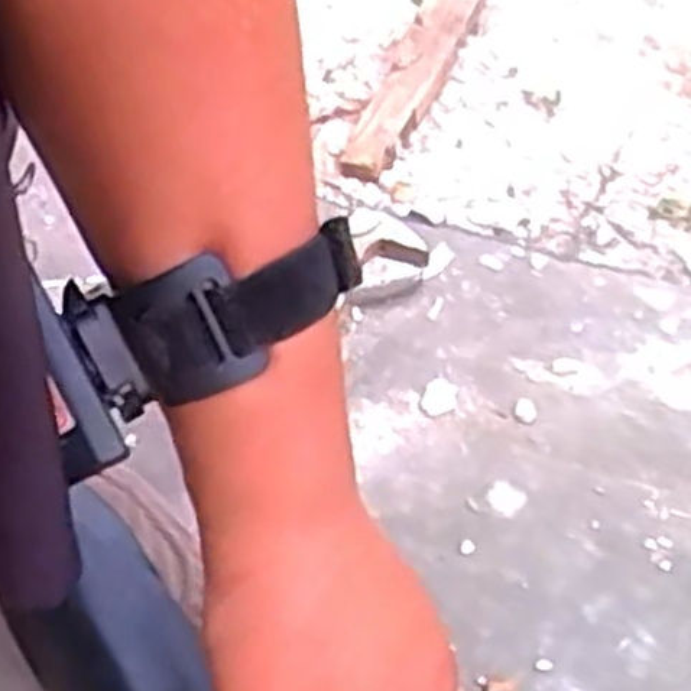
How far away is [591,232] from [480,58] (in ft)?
0.576

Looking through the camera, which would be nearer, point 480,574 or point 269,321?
point 269,321

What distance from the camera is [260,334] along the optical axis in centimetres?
29.9

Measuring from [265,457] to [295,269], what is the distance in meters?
0.053

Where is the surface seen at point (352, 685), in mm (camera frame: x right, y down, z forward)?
(2, 101, 322)

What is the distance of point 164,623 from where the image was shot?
42.0cm

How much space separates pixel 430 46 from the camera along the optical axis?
76.4 cm

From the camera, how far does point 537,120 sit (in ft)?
2.390

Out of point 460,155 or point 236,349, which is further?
point 460,155

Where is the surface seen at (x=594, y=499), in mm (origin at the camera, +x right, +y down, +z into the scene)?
(121, 75, 531)

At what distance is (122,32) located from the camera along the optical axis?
27.6 centimetres

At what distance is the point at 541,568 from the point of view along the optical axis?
511 mm

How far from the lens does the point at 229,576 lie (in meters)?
0.322

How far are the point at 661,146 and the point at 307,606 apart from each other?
481 mm

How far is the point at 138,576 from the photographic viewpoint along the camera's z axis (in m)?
0.435

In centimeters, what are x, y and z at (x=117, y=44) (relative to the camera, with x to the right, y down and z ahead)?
(-5.6, -7.4, 27.7)

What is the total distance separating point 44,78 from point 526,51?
535 millimetres

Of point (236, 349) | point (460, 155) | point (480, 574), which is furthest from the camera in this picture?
point (460, 155)

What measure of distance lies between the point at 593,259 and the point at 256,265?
1.276 ft

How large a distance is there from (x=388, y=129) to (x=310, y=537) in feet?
1.499

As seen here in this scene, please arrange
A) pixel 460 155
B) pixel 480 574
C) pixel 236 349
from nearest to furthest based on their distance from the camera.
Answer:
pixel 236 349 < pixel 480 574 < pixel 460 155

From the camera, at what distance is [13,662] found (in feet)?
1.671

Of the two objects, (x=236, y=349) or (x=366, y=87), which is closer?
(x=236, y=349)
